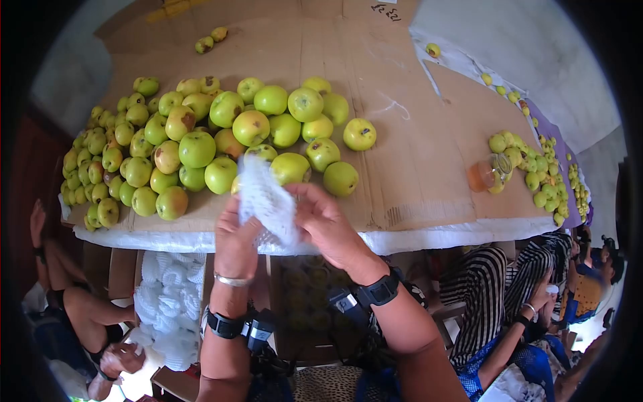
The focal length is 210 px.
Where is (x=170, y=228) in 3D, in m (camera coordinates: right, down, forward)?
(-0.293, 0.040, 0.328)

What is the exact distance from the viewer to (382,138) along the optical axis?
410 mm

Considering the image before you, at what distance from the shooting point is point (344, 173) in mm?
326

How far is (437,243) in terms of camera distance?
1.207 feet

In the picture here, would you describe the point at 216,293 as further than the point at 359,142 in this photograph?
No

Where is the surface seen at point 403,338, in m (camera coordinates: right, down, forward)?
(0.123, 0.190, 0.237)

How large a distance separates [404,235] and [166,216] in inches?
17.23

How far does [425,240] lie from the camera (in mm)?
366

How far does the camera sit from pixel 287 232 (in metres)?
0.23

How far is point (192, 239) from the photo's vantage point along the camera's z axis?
336 mm

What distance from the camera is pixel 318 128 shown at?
0.35m

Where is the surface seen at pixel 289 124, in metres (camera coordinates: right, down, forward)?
(-0.053, -0.145, 0.336)

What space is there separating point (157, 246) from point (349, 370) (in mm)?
434

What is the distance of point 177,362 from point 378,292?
589 millimetres

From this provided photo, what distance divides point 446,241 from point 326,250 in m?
0.29

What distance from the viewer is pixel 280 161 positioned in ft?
1.03

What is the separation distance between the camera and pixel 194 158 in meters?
0.27

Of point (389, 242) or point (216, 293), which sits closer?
point (216, 293)

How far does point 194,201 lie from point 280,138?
0.650 ft

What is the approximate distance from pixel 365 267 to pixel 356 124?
248mm
